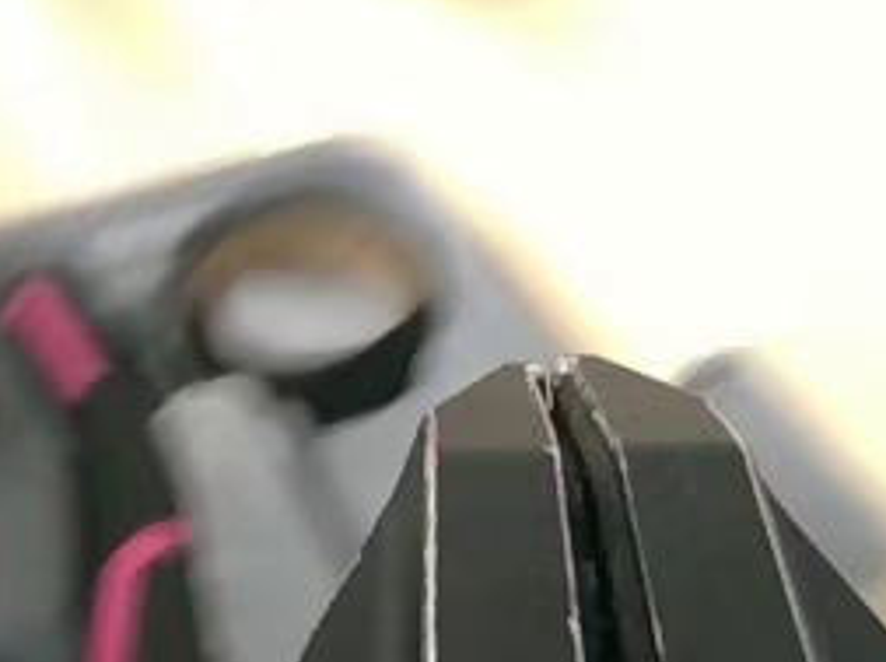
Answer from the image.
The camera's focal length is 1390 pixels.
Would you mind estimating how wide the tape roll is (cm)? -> 4.3
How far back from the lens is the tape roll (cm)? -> 23.1
